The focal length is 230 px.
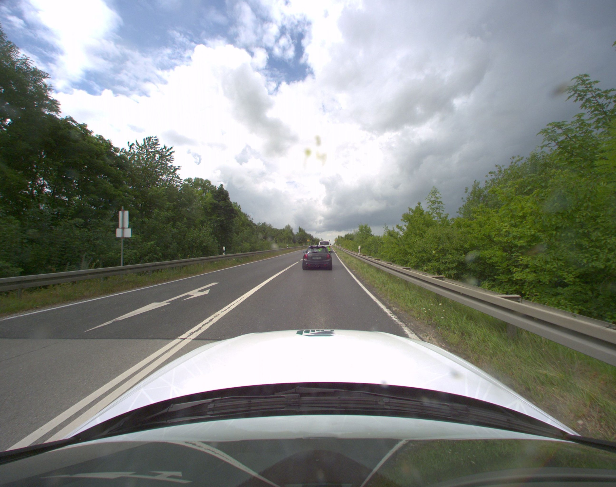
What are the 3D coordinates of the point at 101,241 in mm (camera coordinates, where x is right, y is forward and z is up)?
(-9072, 9907, 50)

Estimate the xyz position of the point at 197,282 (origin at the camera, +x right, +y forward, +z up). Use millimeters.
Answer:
(-4665, 9341, -1602)

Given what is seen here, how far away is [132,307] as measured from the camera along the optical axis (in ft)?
18.7

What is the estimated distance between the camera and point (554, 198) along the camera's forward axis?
11.4 ft

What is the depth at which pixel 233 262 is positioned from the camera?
17281 millimetres

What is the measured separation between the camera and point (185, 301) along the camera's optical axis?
20.3 ft

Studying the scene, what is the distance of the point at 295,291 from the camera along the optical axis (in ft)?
24.1

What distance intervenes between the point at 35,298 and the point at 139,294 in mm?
2299

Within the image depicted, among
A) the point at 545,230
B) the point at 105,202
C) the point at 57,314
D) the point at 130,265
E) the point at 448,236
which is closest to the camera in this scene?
the point at 545,230

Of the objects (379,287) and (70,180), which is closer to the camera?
(379,287)

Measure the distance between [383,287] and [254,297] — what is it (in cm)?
414

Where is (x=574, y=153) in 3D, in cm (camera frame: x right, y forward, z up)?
(457, 403, 153)

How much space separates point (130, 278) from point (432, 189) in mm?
14147

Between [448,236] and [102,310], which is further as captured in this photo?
[448,236]

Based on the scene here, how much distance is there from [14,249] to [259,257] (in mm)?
17005

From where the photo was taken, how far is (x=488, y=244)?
7010mm

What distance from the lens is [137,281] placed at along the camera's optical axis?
28.3 feet

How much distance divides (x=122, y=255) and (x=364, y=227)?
94.0 ft

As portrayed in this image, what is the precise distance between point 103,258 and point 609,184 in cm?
1471

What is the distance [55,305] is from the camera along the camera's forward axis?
236 inches

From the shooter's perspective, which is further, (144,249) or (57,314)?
(144,249)

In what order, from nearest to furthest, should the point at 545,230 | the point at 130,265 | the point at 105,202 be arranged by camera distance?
1. the point at 545,230
2. the point at 130,265
3. the point at 105,202

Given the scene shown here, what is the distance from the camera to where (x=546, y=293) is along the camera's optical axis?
4372 millimetres
